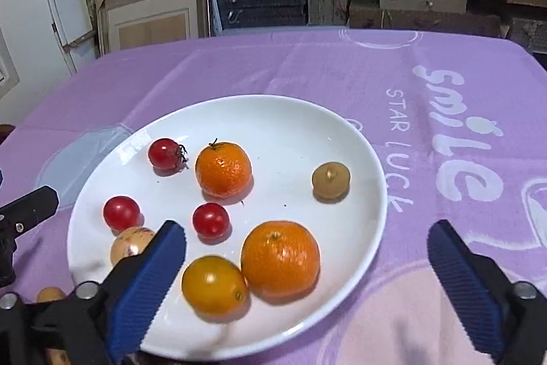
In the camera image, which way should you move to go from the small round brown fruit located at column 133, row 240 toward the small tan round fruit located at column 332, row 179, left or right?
Right
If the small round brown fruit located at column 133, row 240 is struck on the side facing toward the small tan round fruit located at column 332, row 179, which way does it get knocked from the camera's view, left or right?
Left
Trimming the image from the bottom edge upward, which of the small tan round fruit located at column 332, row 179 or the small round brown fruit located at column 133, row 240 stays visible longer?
The small tan round fruit
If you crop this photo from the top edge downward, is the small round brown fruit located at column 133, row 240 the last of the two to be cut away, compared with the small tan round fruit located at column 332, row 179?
Yes
